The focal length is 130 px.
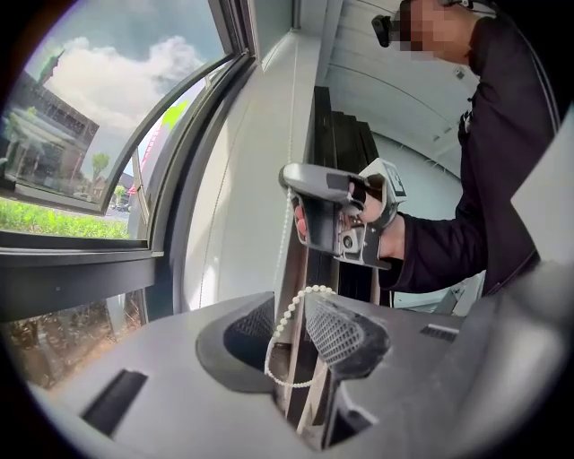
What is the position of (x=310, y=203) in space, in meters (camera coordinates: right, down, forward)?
(0.031, -0.036, 0.186)

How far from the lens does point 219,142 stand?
1.001 ft

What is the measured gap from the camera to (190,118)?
0.776 feet

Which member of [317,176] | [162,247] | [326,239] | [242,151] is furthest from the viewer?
[242,151]

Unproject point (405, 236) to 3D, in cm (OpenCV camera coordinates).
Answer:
(17.9, 1.1, 16.9)

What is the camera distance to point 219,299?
0.883 feet

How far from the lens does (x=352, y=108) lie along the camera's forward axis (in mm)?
1222

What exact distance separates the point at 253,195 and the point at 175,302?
32.2 centimetres

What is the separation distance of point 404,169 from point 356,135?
1.622m

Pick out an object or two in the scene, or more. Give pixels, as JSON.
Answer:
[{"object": "chain", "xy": [276, 336]}]

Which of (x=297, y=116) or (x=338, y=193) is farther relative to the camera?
(x=297, y=116)

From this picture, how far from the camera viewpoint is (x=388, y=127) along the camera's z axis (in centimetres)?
126.6

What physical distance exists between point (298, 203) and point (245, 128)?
29.9cm

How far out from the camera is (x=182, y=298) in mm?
266

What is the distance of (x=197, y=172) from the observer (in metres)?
0.282

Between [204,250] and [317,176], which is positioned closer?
[317,176]

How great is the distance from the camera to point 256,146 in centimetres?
30.4
